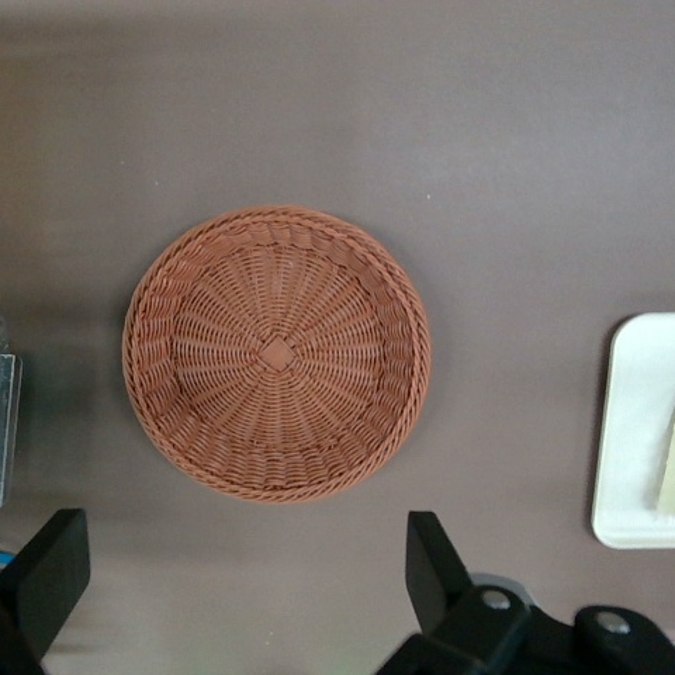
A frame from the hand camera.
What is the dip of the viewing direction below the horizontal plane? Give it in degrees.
77°
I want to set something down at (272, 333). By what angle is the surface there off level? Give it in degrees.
1°
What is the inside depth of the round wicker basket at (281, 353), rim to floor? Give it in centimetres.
4.5 centimetres
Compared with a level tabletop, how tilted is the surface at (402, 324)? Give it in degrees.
60°
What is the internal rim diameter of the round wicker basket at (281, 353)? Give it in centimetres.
27.2 centimetres
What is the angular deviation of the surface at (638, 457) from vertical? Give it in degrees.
90°
